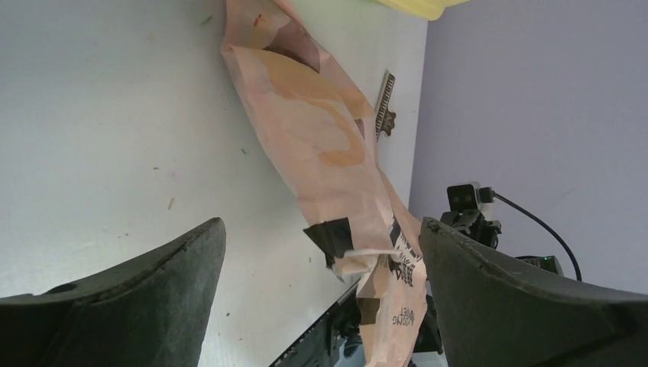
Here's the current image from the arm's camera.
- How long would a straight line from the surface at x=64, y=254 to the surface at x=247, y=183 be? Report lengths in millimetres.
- approx. 148 mm
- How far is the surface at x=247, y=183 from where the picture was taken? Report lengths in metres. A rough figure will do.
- approx. 0.31 m
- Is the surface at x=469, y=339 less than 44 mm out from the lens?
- no
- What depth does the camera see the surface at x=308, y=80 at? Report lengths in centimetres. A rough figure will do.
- approx. 24 cm
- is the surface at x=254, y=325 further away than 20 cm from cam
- yes
